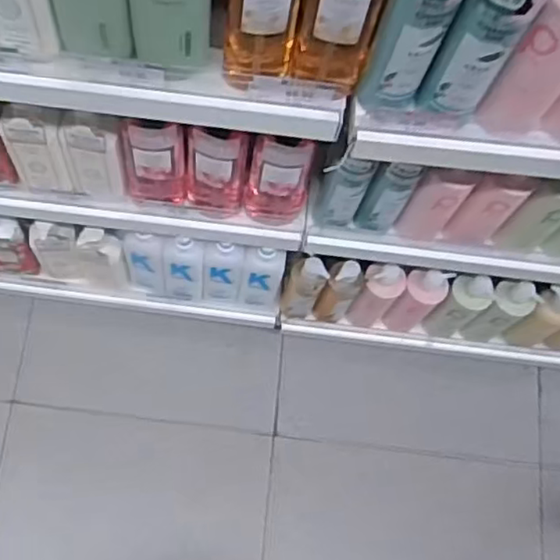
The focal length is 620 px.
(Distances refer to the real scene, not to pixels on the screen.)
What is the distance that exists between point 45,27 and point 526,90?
55.7 cm

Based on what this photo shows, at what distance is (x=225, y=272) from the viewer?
1242 millimetres

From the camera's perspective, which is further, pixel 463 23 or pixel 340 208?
pixel 340 208

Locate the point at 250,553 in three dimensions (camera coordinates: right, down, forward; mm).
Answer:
(-63, 595, 1295)

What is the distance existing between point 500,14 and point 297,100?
0.231m

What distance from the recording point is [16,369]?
4.667 ft

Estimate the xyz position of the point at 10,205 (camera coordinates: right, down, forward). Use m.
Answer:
(-0.496, -0.137, 1.118)

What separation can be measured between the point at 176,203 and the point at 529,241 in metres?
0.602

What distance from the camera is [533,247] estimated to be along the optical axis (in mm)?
1141

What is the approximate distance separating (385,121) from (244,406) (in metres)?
0.835

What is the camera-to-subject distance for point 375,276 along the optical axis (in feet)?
4.067

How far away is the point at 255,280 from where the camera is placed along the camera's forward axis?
1247 mm

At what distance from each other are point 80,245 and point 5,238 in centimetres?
15.1

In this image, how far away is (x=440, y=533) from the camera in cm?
153.3

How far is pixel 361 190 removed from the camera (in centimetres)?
101.3

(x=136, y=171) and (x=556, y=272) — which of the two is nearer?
(x=136, y=171)

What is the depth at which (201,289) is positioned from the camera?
1303mm

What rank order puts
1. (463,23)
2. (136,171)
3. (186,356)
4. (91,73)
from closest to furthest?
1. (463,23)
2. (91,73)
3. (136,171)
4. (186,356)

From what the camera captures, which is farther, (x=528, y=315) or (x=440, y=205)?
(x=528, y=315)

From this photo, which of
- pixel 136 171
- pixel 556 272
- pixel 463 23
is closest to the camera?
pixel 463 23

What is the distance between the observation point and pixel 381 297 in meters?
1.287

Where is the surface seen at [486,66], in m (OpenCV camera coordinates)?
(0.216, -0.223, 0.733)

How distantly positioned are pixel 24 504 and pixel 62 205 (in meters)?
0.664
